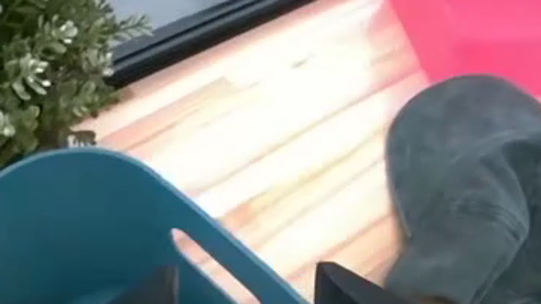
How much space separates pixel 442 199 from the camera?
0.321m

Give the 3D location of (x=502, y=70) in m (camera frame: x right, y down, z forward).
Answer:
(0.185, -0.064, 0.433)

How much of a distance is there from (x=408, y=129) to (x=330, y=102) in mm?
70

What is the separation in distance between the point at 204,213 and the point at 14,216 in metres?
0.096

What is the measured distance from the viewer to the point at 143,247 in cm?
25.4

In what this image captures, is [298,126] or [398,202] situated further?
[298,126]

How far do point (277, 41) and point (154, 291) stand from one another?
41.4 centimetres

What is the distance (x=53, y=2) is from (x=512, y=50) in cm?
34.6

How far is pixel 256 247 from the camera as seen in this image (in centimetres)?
32.9

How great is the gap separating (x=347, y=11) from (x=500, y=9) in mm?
153

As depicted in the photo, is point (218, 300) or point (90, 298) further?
point (90, 298)

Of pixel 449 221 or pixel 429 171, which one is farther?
pixel 429 171

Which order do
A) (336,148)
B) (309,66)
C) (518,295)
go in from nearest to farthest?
1. (518,295)
2. (336,148)
3. (309,66)

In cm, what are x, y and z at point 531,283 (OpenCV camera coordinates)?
(16.1, 8.3, 32.1)

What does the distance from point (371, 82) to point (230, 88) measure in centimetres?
12.3

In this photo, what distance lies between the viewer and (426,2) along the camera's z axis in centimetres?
45.7

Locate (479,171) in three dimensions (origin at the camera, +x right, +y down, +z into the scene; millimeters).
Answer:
(126, 13, 319)

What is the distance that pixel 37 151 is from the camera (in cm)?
23.9

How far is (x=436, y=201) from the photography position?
32.5 cm

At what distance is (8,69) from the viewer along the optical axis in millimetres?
216

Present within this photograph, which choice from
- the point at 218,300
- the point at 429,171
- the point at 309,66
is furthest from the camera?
the point at 309,66

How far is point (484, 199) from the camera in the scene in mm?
304

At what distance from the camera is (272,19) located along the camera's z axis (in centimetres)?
50.2
